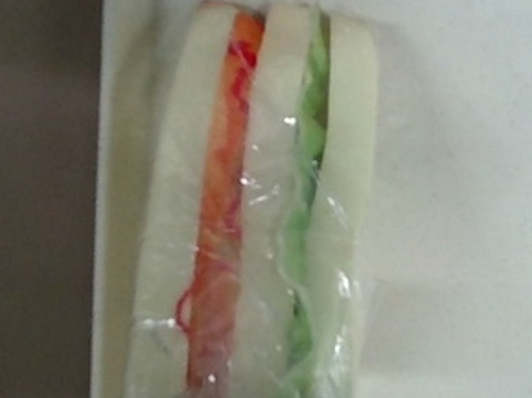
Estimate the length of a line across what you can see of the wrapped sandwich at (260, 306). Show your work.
True size ≈ 4.5 cm
Opposite edges: (135, 293), (364, 317)
Apparent size = sqrt((364 - 135)^2 + (317 - 293)^2) = 230 px
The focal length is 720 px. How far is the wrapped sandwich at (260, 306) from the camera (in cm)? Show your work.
Distance from the camera = focal length * true size / apparent size = 720 * 4.5 / 230 = 14.1 cm
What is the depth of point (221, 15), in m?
0.163
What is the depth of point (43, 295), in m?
0.225
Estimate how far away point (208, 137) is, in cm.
14.8
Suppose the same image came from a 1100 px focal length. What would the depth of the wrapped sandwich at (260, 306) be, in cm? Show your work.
Distance from the camera = focal length * true size / apparent size = 1100 * 4.5 / 230 = 21.5 cm
